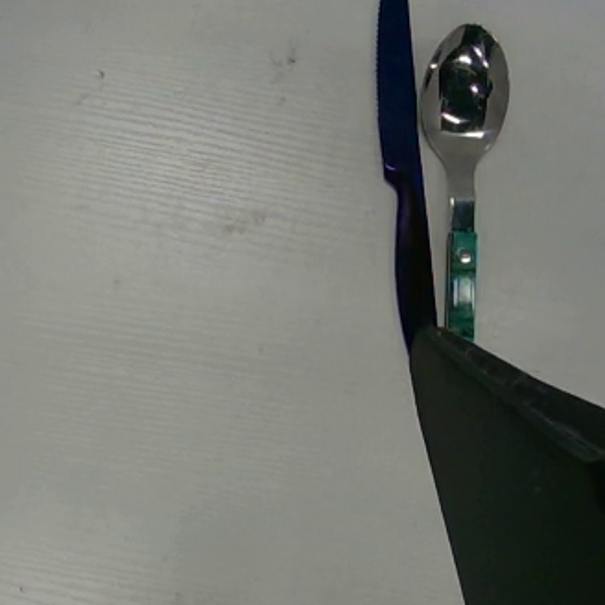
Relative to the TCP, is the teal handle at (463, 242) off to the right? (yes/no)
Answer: yes
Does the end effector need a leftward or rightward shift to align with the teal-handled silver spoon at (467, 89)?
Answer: right
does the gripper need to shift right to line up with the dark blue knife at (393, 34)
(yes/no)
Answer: yes
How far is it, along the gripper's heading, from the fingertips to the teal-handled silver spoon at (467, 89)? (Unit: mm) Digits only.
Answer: 188
